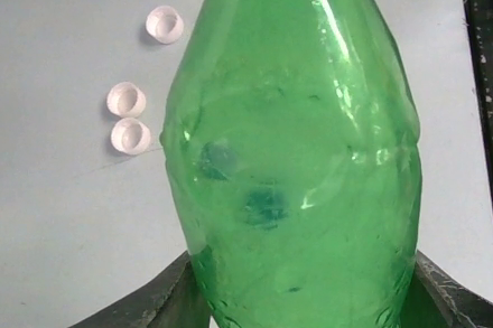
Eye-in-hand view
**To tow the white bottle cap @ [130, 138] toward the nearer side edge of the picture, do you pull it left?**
Yes

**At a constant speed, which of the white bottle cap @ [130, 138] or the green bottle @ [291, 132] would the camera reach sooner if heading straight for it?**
The green bottle

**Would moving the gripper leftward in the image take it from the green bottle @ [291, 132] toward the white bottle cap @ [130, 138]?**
Yes

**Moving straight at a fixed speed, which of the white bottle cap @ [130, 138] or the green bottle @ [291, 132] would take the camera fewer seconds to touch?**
The green bottle

